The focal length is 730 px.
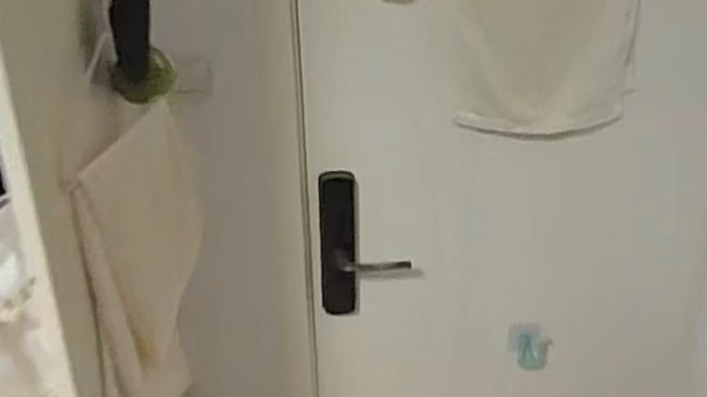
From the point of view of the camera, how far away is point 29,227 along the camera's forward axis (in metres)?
0.628

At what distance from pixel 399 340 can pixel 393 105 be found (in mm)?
728

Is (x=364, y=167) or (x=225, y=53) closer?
(x=225, y=53)

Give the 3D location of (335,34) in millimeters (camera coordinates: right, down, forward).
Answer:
(-32, -290, 1298)

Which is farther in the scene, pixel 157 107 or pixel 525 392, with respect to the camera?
pixel 525 392

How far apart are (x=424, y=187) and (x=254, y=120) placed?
0.351 metres

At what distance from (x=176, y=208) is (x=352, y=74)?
1.520 ft

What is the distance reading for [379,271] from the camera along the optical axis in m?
1.418

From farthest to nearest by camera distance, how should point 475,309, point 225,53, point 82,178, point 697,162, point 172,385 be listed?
point 475,309
point 697,162
point 225,53
point 172,385
point 82,178

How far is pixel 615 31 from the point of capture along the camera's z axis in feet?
4.490

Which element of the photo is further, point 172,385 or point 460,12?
point 460,12

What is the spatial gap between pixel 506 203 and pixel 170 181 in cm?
93.6

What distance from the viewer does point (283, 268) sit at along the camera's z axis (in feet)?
4.547

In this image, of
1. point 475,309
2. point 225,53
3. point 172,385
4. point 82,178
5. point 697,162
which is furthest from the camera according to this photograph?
point 475,309

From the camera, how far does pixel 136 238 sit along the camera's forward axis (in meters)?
0.861

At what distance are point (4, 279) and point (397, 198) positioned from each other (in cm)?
77.5

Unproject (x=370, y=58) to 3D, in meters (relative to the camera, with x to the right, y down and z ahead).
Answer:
(0.030, -0.251, 1.322)

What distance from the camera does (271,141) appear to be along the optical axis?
1.316m

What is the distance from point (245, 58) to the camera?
126.5 cm

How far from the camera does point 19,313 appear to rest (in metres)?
0.798

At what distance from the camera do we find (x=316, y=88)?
1.318m

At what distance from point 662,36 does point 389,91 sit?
56.5 cm

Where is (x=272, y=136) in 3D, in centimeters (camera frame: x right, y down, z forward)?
(-14.6, -11.0, 131.5)
